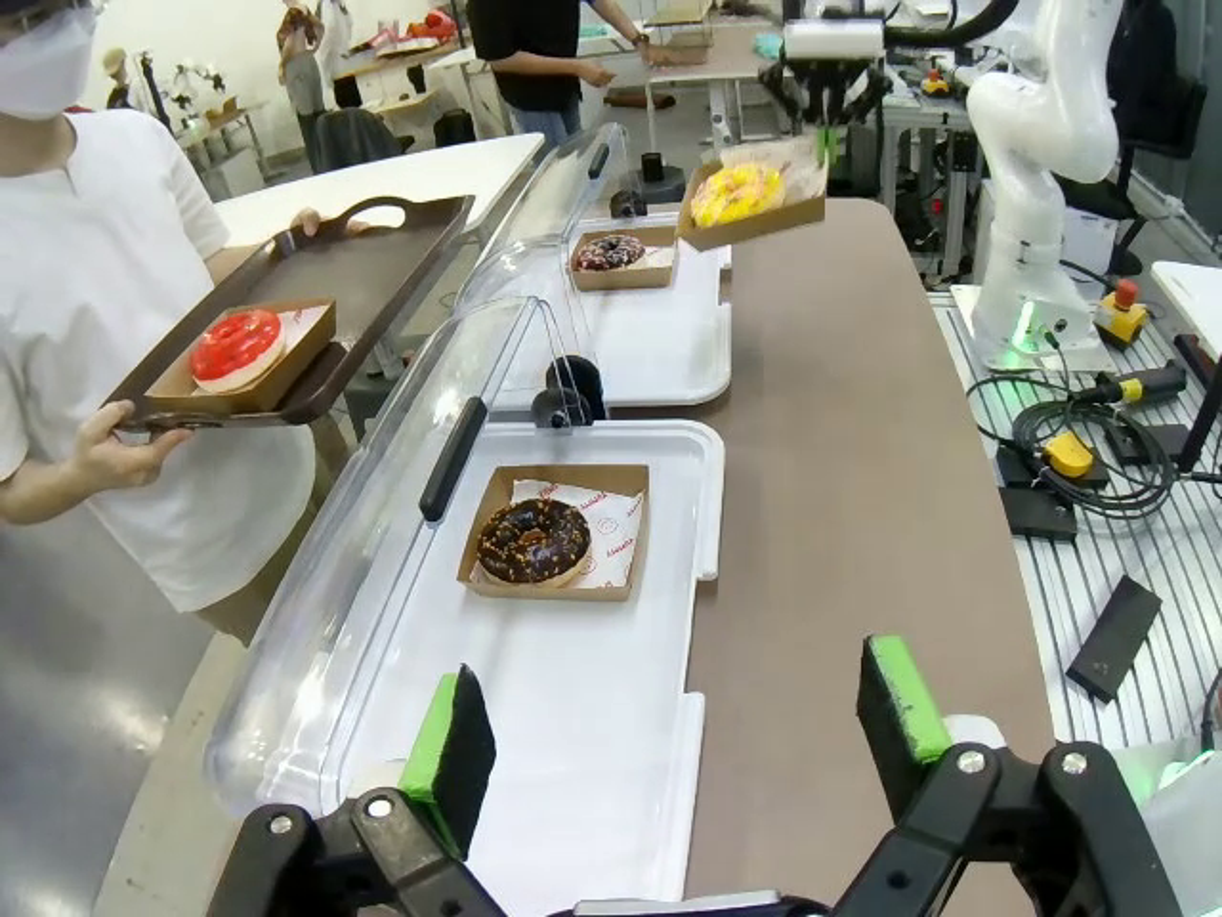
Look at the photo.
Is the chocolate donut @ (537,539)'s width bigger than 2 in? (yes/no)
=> yes
